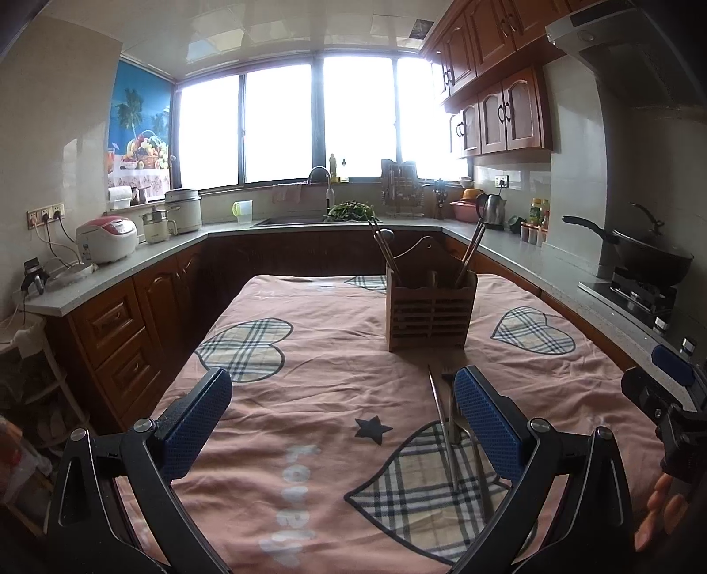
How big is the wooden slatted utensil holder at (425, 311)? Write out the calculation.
Real span ≈ 18.8 cm
Edge pixels: (431, 237), (431, 346)
Span in the image = 346 - 237 = 109 px
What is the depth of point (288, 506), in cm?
19.4
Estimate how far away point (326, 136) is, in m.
1.992
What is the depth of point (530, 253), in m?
0.906
